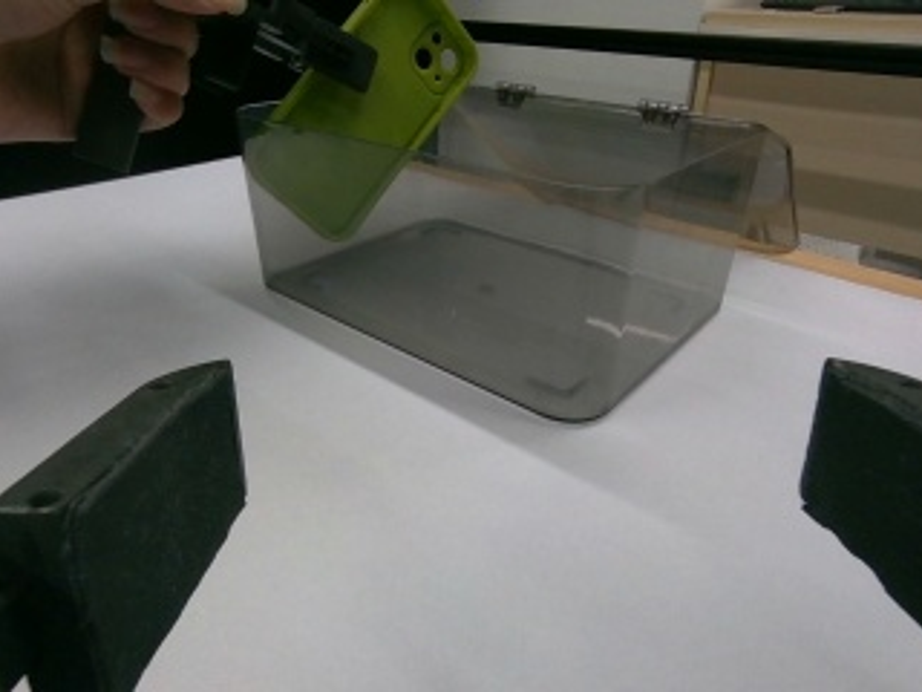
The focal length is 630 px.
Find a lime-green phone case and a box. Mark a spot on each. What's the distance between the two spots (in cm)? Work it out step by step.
Lime-green phone case: pixel (327, 160), depth: about 28.6 cm
Box: pixel (531, 263), depth: about 23.4 cm
Offset across the image: about 10.4 cm
Depth offset = 28.6 - 23.4 = 5.2 cm
Total distance = sqrt(offset across the image^2 + depth offset^2) = sqrt(10.4^2 + 5.2^2) = 11.6 cm
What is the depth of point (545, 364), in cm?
25.0
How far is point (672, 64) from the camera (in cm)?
137.8
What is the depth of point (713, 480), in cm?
23.2
